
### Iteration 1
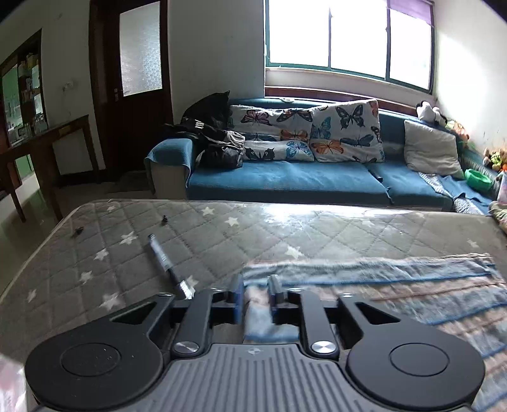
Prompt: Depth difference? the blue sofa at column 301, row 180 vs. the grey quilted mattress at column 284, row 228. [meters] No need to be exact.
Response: 0.9 m


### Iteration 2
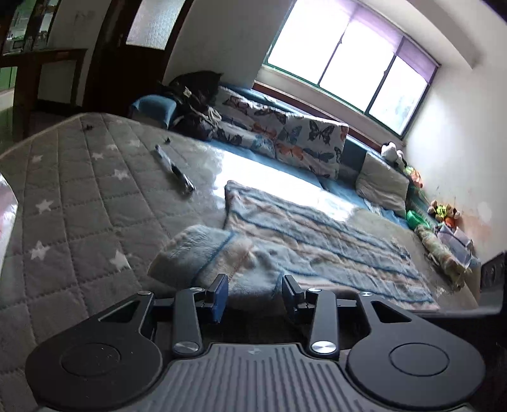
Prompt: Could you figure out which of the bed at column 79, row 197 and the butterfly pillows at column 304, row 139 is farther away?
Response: the butterfly pillows

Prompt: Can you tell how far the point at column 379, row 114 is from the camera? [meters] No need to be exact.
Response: 2.5 m

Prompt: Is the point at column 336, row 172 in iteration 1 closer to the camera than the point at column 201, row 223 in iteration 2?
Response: no


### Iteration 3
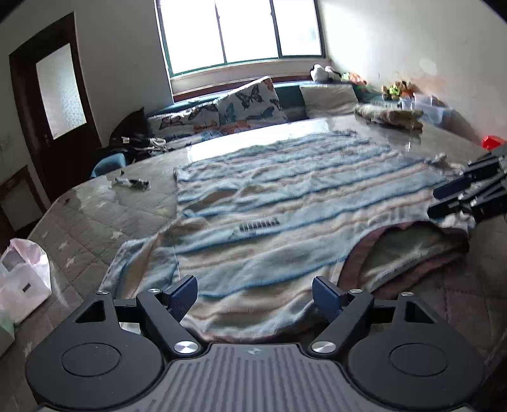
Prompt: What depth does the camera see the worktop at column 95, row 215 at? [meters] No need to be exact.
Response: 0.4 m


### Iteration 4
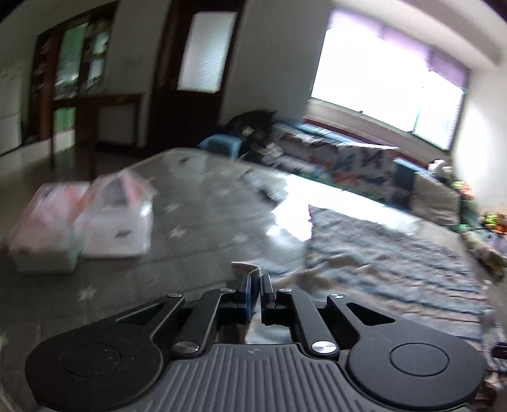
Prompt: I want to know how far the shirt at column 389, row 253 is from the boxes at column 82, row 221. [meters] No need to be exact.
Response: 0.5 m

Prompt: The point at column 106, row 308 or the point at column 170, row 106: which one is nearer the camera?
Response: the point at column 106, row 308

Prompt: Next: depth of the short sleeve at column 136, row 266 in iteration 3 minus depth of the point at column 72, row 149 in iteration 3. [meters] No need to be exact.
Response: -1.6 m

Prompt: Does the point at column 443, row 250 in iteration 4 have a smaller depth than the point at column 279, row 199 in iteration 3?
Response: no


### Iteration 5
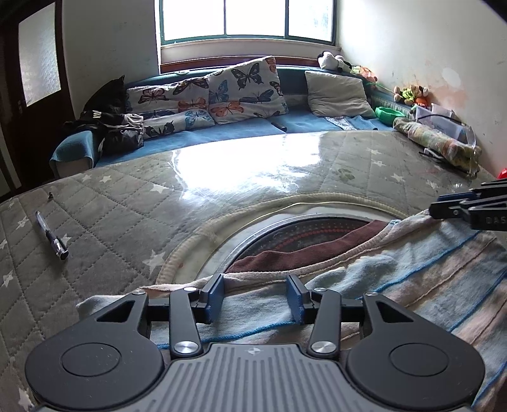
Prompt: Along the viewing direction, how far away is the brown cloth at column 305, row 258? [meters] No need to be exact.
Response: 0.2 m

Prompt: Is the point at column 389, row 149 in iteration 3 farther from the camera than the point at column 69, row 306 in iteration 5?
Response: yes

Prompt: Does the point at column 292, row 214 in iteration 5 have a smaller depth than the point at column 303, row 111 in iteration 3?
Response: yes

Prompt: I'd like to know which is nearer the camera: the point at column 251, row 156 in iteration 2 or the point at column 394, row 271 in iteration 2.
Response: the point at column 394, row 271 in iteration 2

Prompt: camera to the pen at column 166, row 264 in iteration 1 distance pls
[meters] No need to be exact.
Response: 0.3 m

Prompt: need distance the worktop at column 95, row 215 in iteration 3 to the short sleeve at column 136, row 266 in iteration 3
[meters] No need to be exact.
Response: 0.2 m

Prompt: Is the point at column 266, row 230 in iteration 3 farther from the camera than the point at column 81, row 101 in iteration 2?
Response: no

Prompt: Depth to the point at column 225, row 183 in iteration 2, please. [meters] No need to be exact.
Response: 0.4 m

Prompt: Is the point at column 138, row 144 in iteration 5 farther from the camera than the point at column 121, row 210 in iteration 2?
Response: yes

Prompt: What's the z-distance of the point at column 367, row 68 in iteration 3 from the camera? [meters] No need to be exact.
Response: 2.0 m

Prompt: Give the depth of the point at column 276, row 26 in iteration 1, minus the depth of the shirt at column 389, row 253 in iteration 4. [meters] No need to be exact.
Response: 1.5 m

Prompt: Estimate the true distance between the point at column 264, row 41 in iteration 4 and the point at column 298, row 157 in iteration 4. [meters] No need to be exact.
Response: 1.2 m

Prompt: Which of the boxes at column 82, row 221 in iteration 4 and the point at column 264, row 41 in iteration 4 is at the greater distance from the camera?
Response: the point at column 264, row 41 in iteration 4

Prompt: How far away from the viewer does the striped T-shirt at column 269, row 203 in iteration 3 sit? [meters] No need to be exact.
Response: 0.3 m

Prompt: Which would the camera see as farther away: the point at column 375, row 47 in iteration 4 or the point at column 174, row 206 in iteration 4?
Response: the point at column 375, row 47 in iteration 4

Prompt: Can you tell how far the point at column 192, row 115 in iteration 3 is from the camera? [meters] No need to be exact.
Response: 1.7 m

